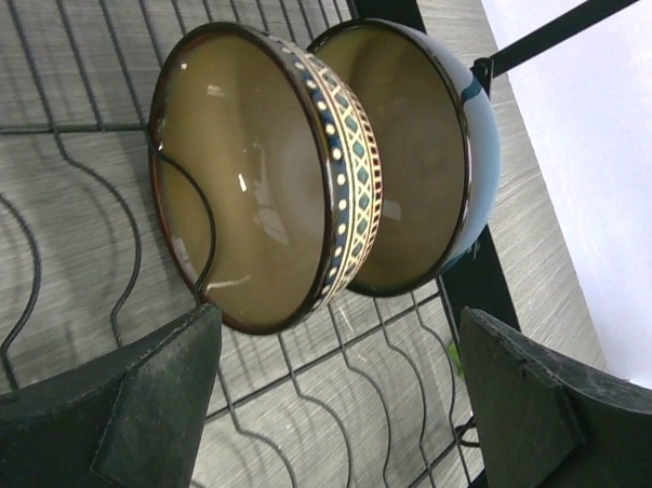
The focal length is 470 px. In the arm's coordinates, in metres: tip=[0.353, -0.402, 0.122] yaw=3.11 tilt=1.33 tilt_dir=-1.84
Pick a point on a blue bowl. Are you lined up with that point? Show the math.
Blue bowl: at (422, 96)
Where the gripper would land if lowered vertically: (301, 328)
Gap right in the picture: about 0.022 m
Gap up in the picture: about 0.087 m
Picture right, in the arm's axes = (cos(yaw), sin(yaw)) = (cos(3.11), sin(3.11)) = (-1.000, 0.032)
Picture up, in the arm's axes = (-sin(yaw), cos(yaw)) = (-0.032, -1.000)
Move = gap right * picture right + gap up * picture up = 0.022 * (-1.000, 0.032) + 0.087 * (-0.032, -1.000) = (-0.025, -0.086) m
New position = tip + move = (0.353, -0.402) + (-0.025, -0.086) = (0.328, -0.488) m
Length of the move = sqrt((-0.025)^2 + (-0.086)^2) = 0.090 m
Lined up (within 0.02 m)? 0.090 >= 0.02, so no
